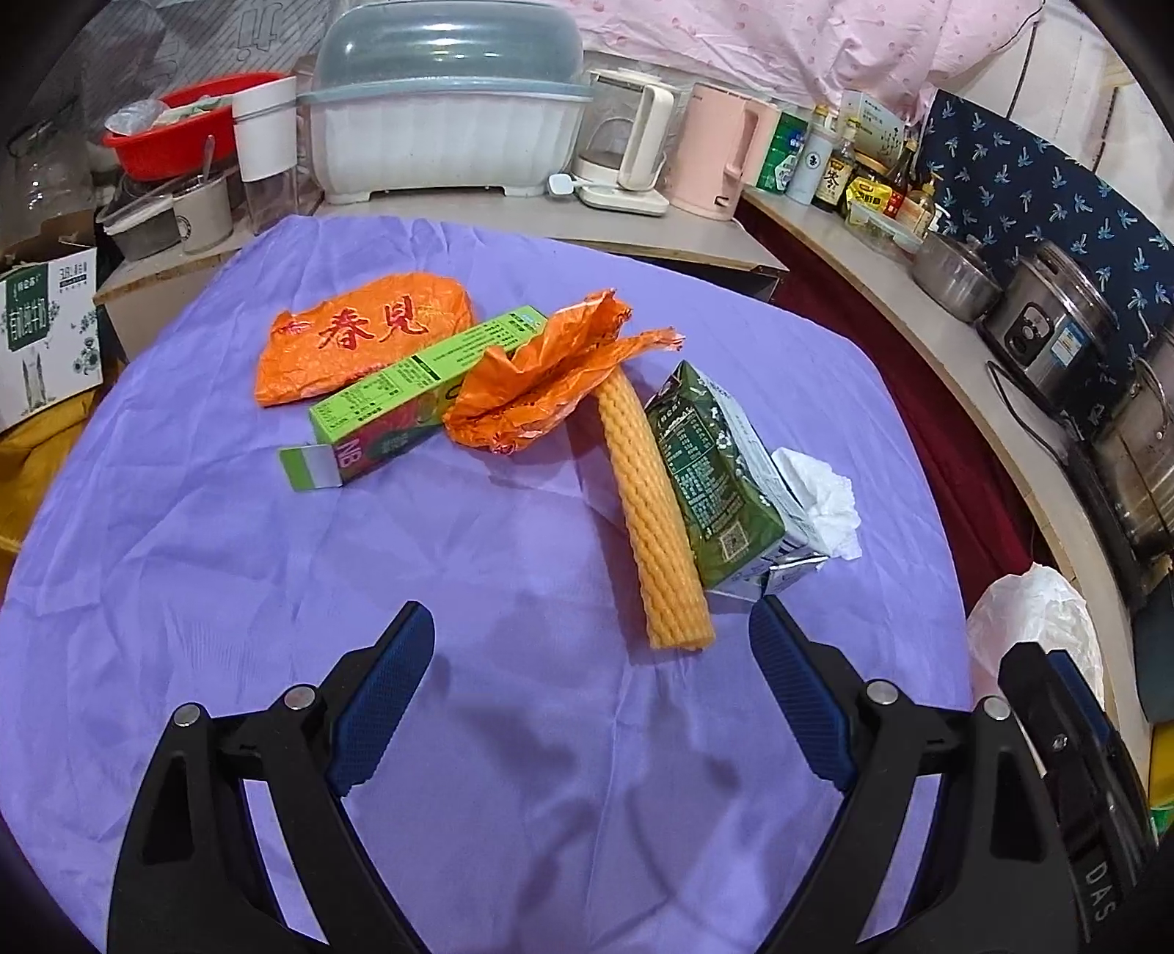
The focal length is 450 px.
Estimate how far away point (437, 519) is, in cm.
20.7
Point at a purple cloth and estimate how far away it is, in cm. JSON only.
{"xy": [572, 789], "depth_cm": 14.7}
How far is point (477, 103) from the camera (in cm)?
40.6
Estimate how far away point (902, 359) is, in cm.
51.1
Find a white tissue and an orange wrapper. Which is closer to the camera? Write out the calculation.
White tissue: at (829, 501), depth ≈ 25.3 cm
Orange wrapper: at (511, 402), depth ≈ 20.7 cm
Compare the depths: 20.7 < 25.3
Closer: orange wrapper
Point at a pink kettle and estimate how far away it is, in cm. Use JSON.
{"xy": [727, 130], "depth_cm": 54.0}
